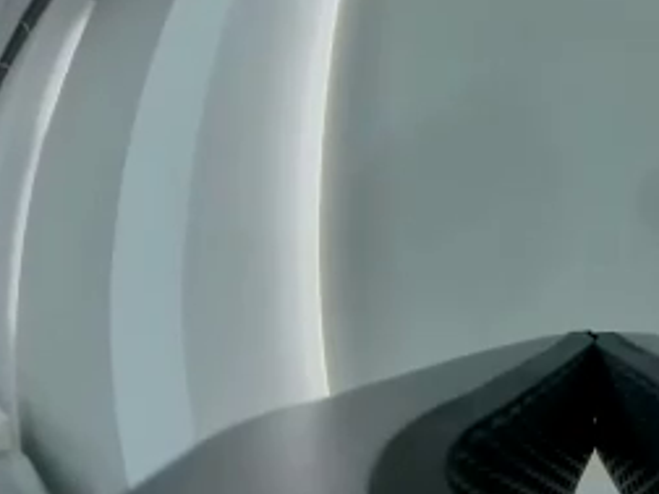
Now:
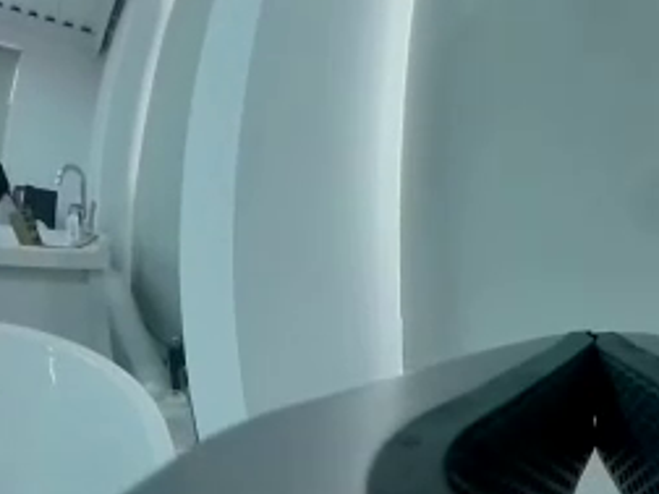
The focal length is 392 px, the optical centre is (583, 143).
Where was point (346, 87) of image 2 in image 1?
[265, 358]
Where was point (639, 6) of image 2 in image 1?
[524, 301]
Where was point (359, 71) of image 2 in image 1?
[274, 339]
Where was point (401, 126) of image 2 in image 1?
[318, 377]
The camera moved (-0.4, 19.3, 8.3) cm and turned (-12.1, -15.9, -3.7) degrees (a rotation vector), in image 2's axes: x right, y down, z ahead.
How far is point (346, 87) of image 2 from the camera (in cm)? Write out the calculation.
Same point in image 1: (265, 358)
Lens distortion: too large to triangulate
Depth by eye ≈ 37.3 cm
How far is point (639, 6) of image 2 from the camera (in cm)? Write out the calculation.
Same point in image 1: (524, 301)
Lens distortion: too large to triangulate
Depth by eye ≈ 32.2 cm
